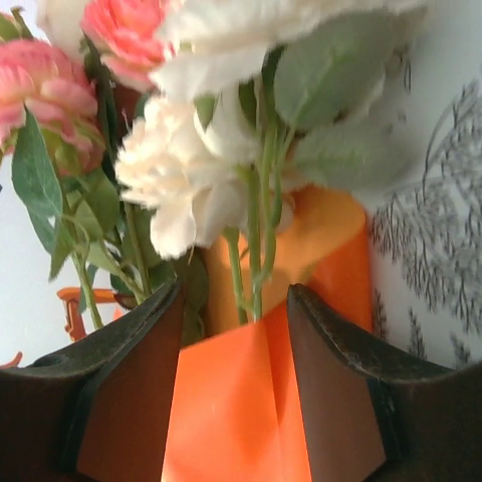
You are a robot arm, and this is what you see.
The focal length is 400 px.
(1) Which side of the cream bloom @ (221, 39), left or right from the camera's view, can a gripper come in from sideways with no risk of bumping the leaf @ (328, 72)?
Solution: left
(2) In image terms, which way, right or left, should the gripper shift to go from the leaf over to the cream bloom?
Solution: left
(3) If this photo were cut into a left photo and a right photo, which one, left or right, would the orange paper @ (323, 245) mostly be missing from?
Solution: left
